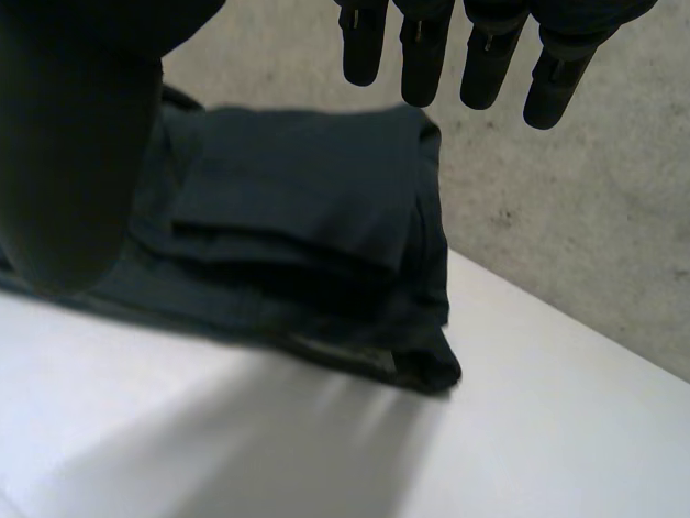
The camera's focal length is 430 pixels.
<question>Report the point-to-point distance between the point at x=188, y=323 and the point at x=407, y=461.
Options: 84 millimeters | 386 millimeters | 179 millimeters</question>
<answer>179 millimeters</answer>
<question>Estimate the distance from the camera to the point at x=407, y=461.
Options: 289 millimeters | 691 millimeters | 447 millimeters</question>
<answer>289 millimeters</answer>
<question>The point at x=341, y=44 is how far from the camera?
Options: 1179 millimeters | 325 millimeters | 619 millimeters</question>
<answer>619 millimeters</answer>
